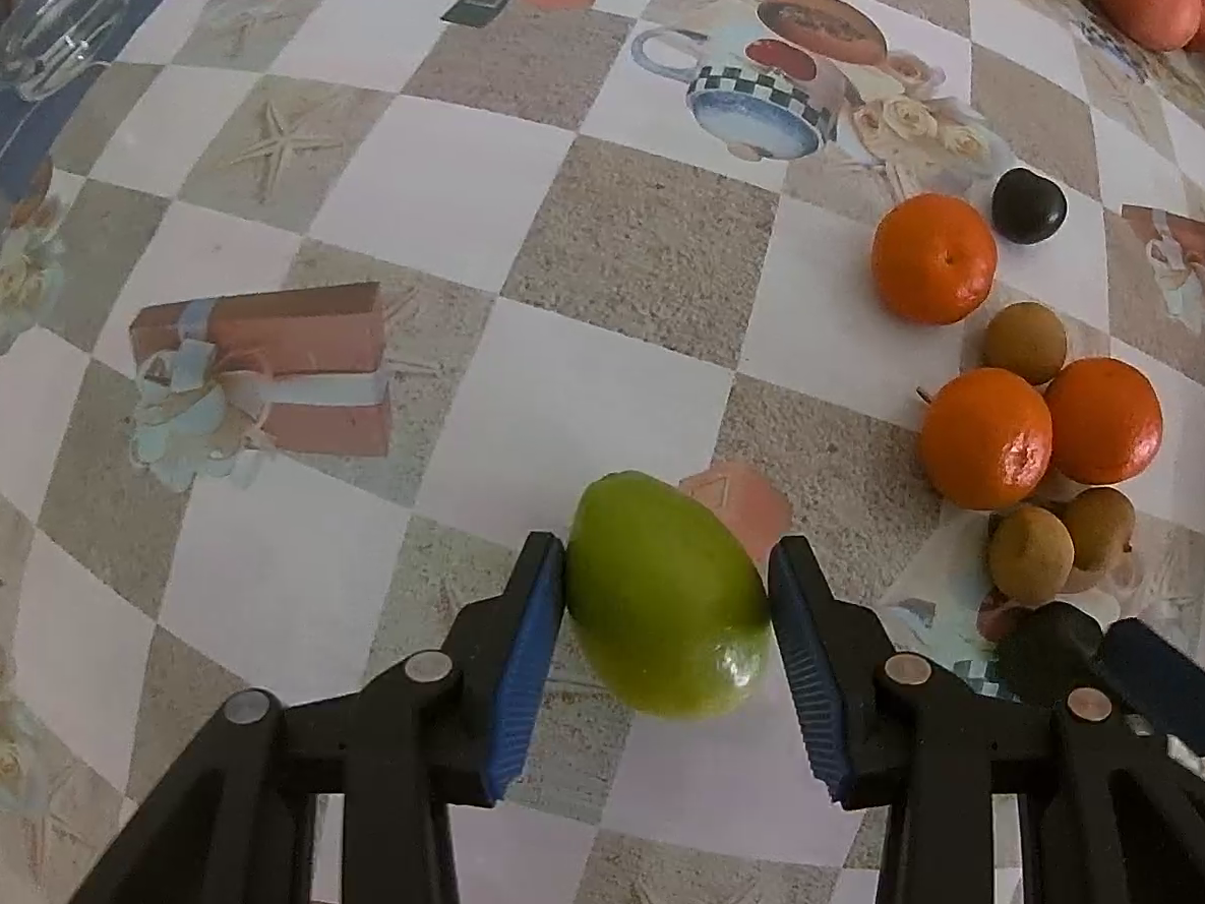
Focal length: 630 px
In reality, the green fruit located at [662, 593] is 36 mm wide.
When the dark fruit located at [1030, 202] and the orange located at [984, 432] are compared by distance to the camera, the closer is the orange.
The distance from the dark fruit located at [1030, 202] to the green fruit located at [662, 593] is 171 mm.
